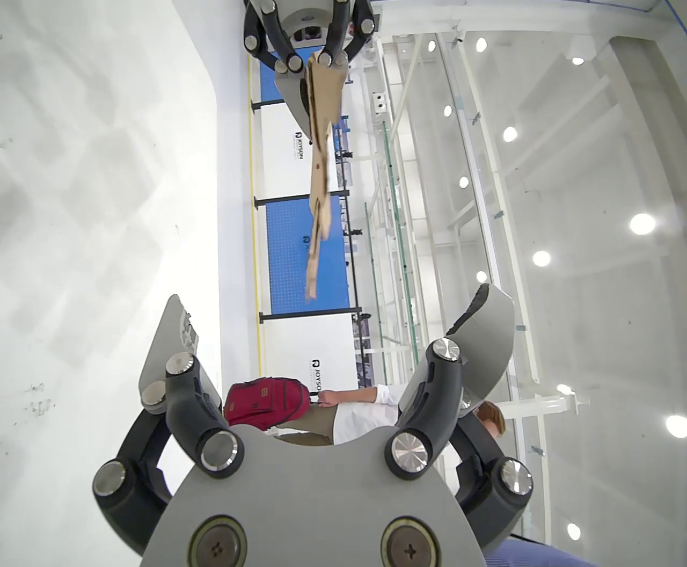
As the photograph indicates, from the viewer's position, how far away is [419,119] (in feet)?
14.739

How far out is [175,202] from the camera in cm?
37.4

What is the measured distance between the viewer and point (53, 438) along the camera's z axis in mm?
183

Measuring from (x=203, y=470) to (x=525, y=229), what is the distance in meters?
4.248

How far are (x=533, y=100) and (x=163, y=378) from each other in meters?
4.634

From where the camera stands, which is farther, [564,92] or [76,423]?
[564,92]

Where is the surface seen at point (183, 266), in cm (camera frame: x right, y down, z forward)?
(-21.4, -1.3, 38.1)

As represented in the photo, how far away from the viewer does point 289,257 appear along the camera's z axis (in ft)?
9.133

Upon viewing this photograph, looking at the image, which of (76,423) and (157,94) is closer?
(76,423)

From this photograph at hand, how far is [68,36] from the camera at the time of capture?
0.695 feet

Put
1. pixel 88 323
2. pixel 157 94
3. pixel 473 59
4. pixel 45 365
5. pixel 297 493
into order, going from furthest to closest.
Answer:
pixel 473 59, pixel 157 94, pixel 88 323, pixel 45 365, pixel 297 493

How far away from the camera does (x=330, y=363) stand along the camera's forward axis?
105.32 inches

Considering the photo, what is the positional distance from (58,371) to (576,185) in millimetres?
4163

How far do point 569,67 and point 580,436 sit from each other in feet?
14.188

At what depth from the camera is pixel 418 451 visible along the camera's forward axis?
5.7cm

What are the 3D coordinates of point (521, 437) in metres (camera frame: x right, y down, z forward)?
(2.371, 1.981, 2.926)

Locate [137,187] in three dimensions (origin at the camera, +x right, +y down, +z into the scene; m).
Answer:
(-0.227, -0.104, 0.303)

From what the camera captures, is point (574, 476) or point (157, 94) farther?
point (574, 476)

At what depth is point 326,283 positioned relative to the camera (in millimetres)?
2702

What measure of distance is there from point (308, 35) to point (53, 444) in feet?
1.328

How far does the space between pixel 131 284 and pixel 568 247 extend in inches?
158.11

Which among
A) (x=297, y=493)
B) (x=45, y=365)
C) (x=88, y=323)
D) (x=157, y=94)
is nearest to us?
(x=297, y=493)

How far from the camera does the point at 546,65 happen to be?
285.3 cm
